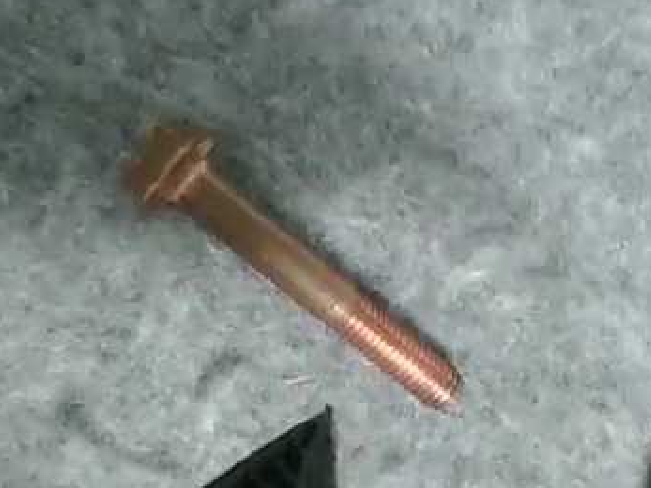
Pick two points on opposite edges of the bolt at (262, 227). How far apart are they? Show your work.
Physical span ≈ 7.6 cm
Opposite edges: (140, 140), (454, 364)
Span in the image = √((454 - 140)² + (364 - 140)²) = 386 px
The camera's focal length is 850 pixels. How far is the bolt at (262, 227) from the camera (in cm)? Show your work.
Depth = focal length × physical span / span in the image = 850 × 7.6 / 386 = 16.7 cm
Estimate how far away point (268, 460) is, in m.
0.119
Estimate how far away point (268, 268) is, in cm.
16.6
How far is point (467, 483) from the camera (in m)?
0.180
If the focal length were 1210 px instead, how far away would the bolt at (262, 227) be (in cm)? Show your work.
Depth = focal length × physical span / span in the image = 1210 × 7.6 / 386 = 23.8 cm
